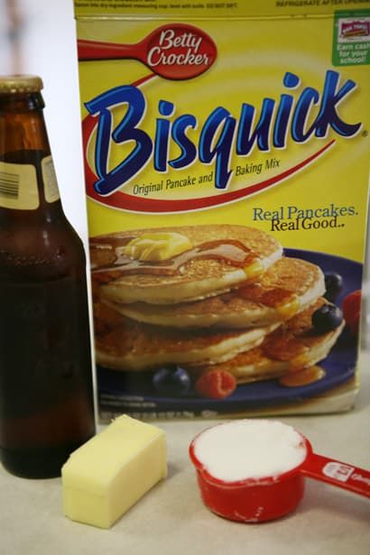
### Please estimate the real-world length of the stick of butter located at (113, 471), taking its longest visible dimension.
A: 74 mm
B: 20 mm
C: 10 mm
D: 38 mm
A

### Camera-to-stick of butter located at (113, 471) range?
A: 661 mm
B: 148 mm
C: 1396 mm
D: 313 mm
A

